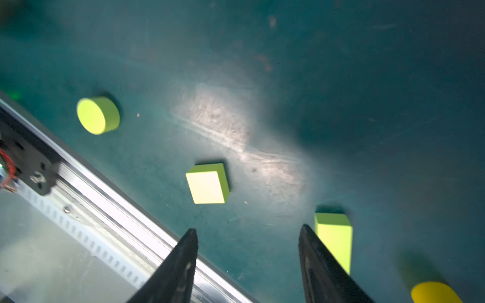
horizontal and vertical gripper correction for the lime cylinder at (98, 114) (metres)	0.13 left / 0.04 up
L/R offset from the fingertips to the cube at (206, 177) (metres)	0.03 left
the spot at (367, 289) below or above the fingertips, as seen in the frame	below
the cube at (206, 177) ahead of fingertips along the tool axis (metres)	0.05
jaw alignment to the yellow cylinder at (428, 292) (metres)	0.15 right / 0.08 down
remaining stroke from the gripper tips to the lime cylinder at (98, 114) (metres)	0.08
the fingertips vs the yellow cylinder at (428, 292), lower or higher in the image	higher
